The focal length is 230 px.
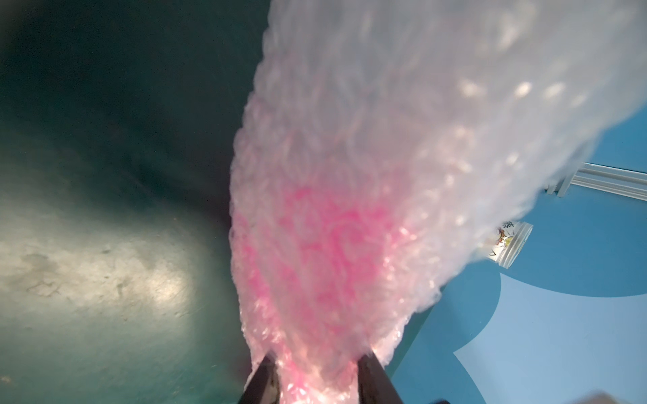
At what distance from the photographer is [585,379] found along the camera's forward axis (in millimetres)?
371

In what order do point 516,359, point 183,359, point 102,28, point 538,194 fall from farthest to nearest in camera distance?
point 538,194
point 516,359
point 183,359
point 102,28

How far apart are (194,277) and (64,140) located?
2.88 inches

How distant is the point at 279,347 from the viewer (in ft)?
0.263

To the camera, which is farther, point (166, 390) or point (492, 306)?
point (492, 306)

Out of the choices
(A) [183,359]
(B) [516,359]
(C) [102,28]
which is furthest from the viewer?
(B) [516,359]

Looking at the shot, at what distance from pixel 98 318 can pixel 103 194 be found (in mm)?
54

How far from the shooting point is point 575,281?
42.5 centimetres

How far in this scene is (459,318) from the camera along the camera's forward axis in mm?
474

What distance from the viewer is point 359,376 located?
77mm

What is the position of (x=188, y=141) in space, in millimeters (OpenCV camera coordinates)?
(-54, -26, 93)

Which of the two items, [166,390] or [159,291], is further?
[166,390]

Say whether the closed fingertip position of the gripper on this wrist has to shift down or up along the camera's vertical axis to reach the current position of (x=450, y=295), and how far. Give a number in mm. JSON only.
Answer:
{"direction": "down", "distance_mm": 130}

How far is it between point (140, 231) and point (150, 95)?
0.051m

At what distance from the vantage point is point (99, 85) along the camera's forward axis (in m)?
0.072

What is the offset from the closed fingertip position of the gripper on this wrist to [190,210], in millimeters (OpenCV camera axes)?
(-60, -49, 9)

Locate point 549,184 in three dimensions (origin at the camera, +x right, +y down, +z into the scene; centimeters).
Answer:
(50.7, -4.9, 50.0)

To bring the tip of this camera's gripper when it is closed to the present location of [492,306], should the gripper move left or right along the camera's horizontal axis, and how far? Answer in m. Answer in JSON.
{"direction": "right", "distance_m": 0.351}

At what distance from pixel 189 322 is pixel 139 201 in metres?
0.073

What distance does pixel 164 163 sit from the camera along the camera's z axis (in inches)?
3.57

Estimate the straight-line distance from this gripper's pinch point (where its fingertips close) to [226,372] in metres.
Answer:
0.117

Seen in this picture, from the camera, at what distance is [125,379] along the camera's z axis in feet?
0.381

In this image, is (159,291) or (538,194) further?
(538,194)

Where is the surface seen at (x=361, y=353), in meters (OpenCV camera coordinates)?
(0.014, 0.046, 0.076)

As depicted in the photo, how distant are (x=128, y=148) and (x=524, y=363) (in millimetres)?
619

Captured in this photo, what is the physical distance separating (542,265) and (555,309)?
0.078 meters

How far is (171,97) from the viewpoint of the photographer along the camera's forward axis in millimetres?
84
